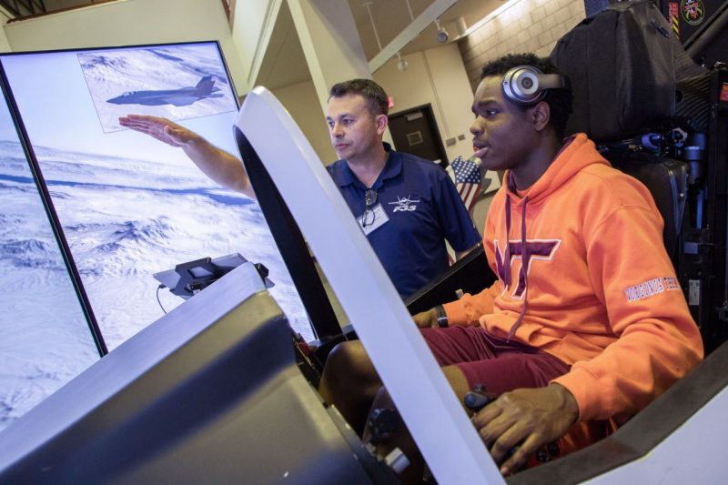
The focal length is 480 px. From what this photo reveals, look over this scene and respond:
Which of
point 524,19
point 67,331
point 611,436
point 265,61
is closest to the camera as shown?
point 611,436

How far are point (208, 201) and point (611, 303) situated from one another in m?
2.17

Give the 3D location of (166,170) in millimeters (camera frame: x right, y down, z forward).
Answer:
(-1021, -371, 2484)

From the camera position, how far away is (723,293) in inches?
42.5

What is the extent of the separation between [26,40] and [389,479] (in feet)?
20.4

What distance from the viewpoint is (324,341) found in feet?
3.57

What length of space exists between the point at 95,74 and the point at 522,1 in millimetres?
6682

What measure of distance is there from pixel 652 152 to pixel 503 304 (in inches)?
20.0

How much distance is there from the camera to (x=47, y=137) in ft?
7.41

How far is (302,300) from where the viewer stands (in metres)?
0.99

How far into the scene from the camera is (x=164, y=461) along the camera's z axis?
0.50 metres

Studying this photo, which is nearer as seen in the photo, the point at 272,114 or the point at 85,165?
the point at 272,114

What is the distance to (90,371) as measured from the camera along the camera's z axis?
2.25 feet

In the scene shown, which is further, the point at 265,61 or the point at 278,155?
the point at 265,61

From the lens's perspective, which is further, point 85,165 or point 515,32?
point 515,32

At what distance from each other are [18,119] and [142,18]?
3625mm

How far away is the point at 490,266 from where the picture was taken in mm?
1375

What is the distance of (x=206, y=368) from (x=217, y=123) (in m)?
2.40

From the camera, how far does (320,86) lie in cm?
352

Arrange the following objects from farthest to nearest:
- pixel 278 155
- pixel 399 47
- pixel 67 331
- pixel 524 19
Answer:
pixel 524 19 > pixel 399 47 > pixel 67 331 > pixel 278 155

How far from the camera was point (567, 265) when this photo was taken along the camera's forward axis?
0.96 meters

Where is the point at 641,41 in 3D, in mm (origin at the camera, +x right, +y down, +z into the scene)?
(612, -444, 1063)

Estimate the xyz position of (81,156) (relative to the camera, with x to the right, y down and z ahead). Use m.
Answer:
(-1.37, -0.42, 2.33)
